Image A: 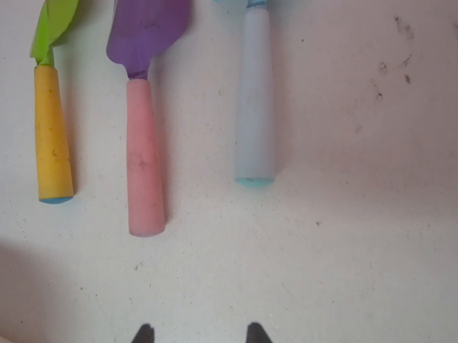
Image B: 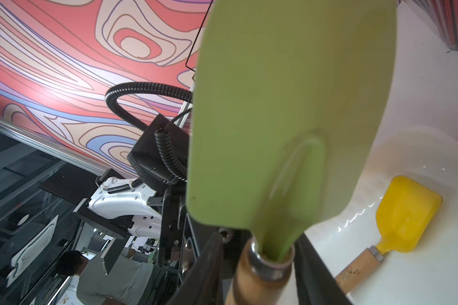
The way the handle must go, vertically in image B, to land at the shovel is up.
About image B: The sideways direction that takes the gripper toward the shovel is right.
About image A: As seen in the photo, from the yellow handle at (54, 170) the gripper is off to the right.
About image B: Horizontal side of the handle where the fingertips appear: left
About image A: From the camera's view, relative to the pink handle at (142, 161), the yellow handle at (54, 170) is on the left.
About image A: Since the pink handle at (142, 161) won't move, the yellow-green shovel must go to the right in the image to meet it.
